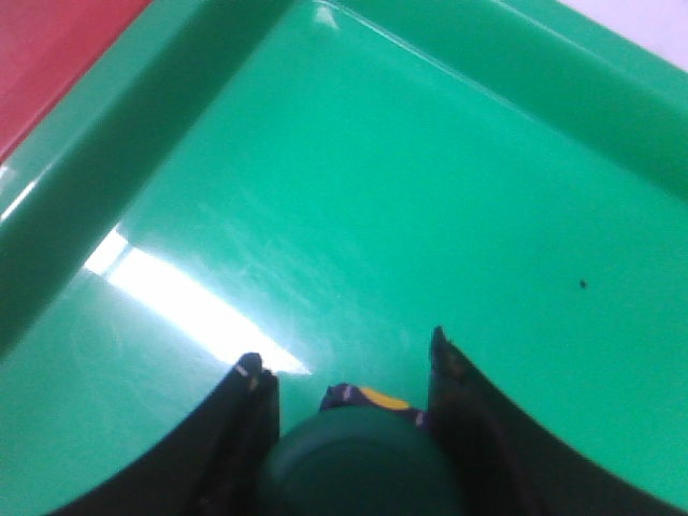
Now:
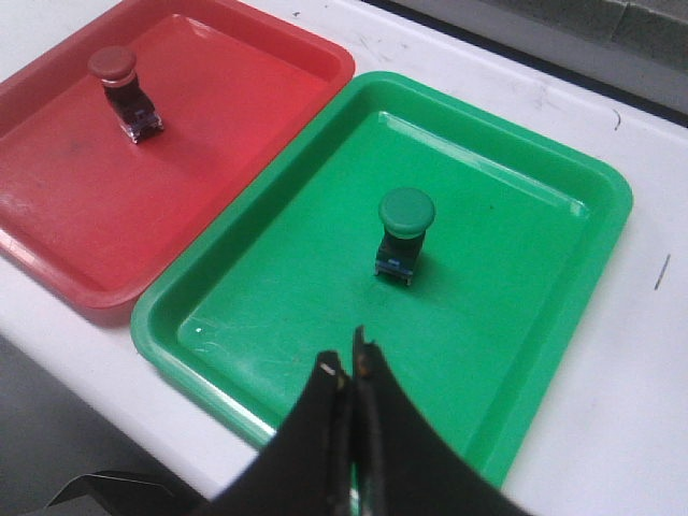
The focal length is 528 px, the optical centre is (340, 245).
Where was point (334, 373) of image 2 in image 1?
on the gripper
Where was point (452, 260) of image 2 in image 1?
hidden
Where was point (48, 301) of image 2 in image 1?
out of view
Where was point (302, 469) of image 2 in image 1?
on the gripper
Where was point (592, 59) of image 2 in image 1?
out of view
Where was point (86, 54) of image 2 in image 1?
out of view
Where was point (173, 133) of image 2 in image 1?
out of view
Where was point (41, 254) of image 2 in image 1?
out of view
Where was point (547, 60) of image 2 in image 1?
out of view
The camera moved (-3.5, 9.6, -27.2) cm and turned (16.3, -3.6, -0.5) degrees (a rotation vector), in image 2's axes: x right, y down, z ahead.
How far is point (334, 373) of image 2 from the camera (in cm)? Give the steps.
Match in image 1: it moves with the camera, so can't triangulate
Depth by eye ~ 9.8 cm
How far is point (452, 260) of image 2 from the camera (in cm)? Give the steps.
Match in image 1: hidden, so can't triangulate
Depth by eye ~ 41.8 cm
